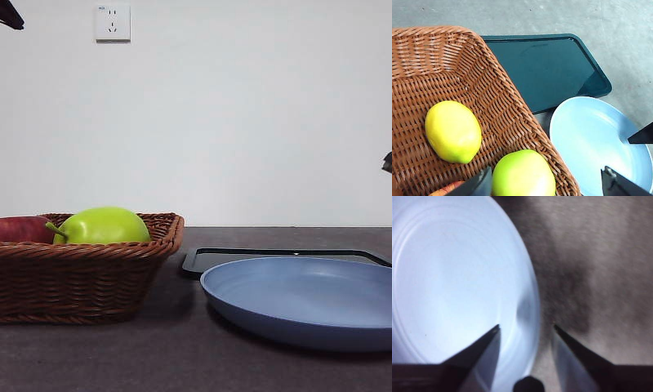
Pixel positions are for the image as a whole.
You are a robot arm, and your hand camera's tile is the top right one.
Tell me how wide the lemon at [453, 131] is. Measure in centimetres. about 6.0 centimetres
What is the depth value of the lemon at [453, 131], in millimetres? about 289 millimetres
